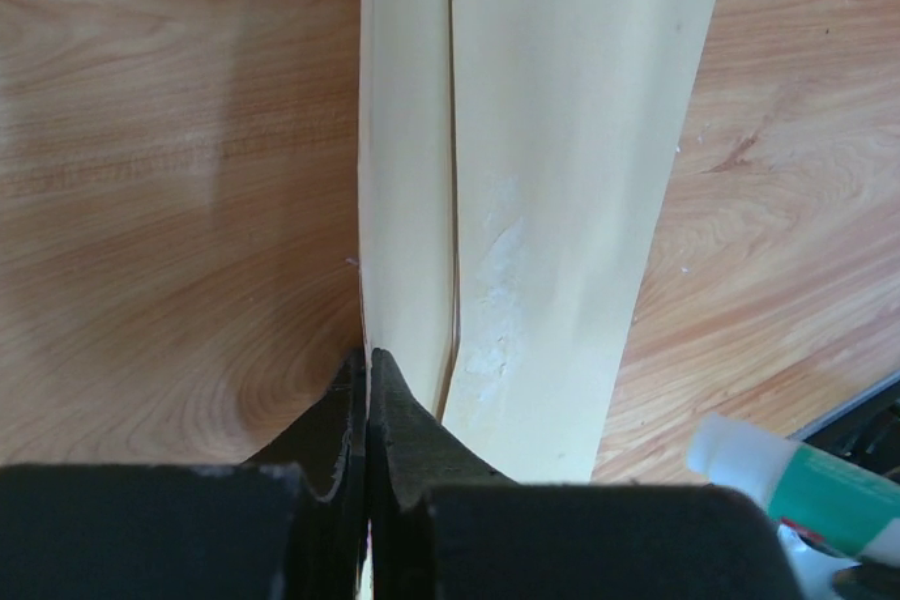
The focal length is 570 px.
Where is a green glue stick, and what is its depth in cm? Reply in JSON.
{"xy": [848, 509], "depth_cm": 11.8}
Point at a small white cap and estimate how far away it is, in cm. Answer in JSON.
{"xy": [741, 455], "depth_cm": 13.4}
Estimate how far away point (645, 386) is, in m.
0.24
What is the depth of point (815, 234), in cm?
25.7
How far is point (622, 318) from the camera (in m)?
0.20
